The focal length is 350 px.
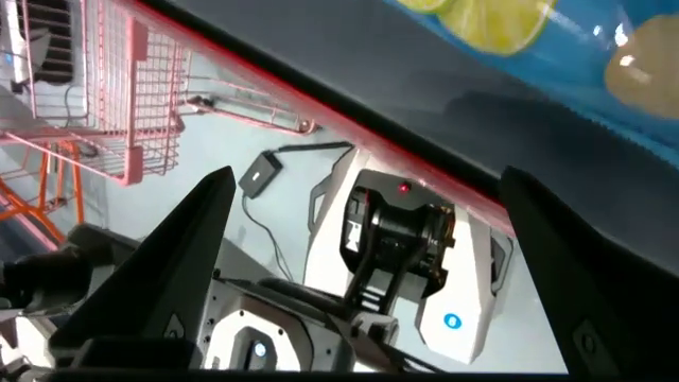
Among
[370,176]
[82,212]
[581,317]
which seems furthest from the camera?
[82,212]

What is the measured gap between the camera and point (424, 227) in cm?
95.0

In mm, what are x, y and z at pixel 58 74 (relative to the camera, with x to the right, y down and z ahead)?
(-1422, -598, 1777)

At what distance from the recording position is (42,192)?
2.031 meters

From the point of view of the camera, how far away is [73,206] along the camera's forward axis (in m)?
2.012

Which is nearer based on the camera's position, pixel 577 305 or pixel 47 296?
pixel 577 305

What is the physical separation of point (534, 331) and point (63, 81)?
239.9 centimetres

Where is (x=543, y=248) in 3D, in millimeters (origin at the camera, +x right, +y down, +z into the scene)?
(60, 17, 98)

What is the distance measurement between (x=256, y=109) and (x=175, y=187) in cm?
64.0

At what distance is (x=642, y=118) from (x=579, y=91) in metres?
0.017

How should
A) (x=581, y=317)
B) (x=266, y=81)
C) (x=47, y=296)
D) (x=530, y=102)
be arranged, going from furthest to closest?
(x=47, y=296)
(x=266, y=81)
(x=530, y=102)
(x=581, y=317)

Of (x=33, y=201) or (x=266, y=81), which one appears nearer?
(x=266, y=81)

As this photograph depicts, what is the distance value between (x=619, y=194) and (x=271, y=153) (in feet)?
4.221

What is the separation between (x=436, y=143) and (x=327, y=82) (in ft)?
0.209

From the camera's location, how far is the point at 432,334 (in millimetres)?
980

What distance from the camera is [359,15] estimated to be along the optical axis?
16.2cm

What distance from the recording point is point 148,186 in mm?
1738

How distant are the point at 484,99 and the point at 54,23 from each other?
2143mm

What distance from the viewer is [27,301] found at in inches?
17.88

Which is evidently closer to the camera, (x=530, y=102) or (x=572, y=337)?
(x=572, y=337)

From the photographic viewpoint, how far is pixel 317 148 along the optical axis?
1.269m

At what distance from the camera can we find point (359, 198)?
3.296 ft

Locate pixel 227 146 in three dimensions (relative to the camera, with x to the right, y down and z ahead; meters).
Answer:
(-0.447, -0.181, 1.446)
